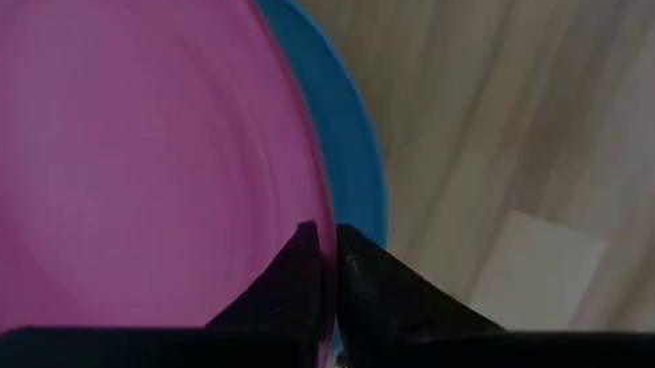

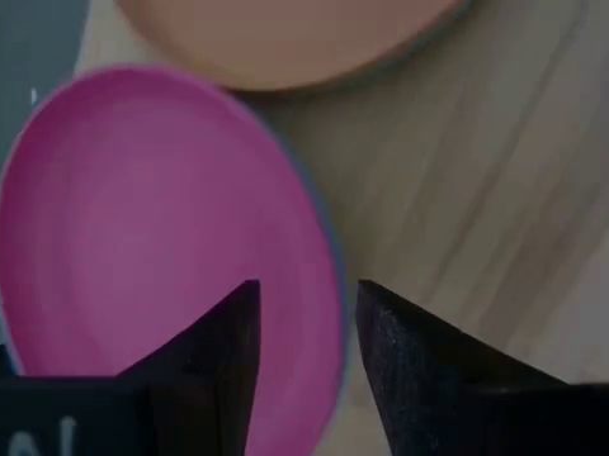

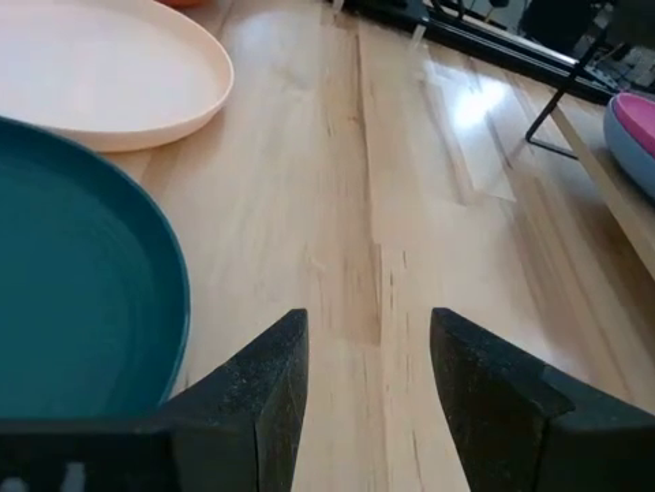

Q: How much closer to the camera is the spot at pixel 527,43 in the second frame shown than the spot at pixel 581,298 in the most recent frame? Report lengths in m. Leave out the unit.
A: 0.127
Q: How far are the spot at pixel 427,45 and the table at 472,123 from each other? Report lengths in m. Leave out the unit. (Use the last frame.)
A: 0.170
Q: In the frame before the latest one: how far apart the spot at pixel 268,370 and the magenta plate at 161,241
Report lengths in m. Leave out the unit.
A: 0.078
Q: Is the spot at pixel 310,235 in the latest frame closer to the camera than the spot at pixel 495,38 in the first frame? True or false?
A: False.
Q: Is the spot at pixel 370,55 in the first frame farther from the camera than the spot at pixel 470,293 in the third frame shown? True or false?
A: False.
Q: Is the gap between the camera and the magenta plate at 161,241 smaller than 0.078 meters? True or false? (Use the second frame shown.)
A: False.
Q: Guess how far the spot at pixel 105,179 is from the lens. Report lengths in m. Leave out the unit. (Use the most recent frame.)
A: 0.200
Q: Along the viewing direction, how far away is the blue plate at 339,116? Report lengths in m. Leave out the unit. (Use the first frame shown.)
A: 0.168
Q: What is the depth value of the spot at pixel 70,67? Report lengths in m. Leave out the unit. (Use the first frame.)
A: 0.136
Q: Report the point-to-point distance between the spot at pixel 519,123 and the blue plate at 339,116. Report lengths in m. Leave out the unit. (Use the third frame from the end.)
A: 0.079
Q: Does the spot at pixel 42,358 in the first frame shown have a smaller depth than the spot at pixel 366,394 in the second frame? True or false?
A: True.
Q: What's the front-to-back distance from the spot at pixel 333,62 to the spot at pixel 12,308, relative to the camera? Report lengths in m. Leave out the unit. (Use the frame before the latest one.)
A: 0.032
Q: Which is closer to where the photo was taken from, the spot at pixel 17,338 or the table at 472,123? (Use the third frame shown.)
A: spot at pixel 17,338
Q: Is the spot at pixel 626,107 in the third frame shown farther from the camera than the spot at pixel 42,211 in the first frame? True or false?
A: True.
